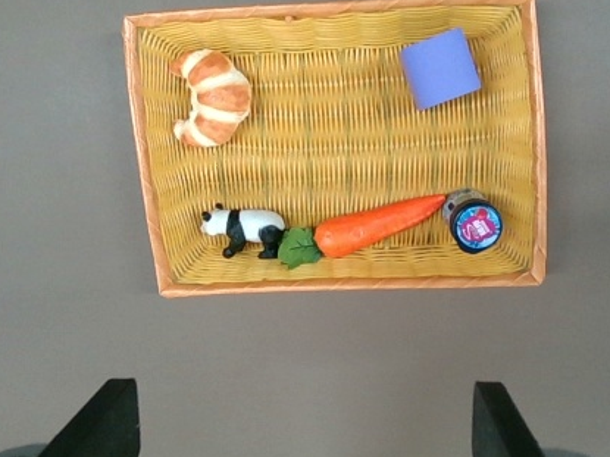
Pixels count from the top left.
pixel (x=582, y=28)/pixel (x=6, y=400) farther from lens - Pixel (x=6, y=400).
pixel (x=49, y=396)/pixel (x=354, y=59) farther from lens - Pixel (x=49, y=396).
distance camera to pixel (x=316, y=153) - 61.6 centimeters.
